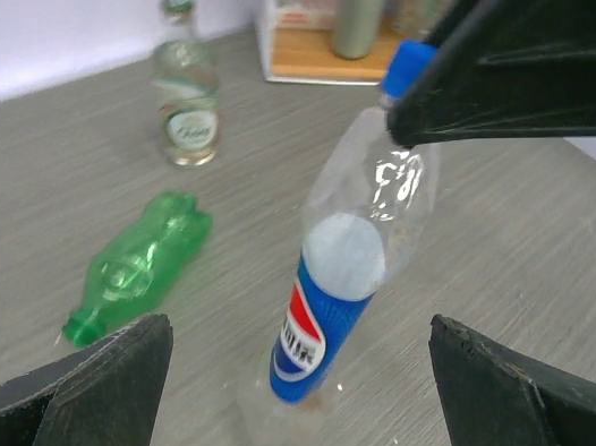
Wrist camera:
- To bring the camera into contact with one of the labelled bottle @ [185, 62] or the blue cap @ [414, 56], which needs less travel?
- the blue cap
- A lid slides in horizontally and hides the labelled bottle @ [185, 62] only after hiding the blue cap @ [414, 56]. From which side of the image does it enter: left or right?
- right
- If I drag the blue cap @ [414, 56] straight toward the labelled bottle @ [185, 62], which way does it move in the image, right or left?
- left
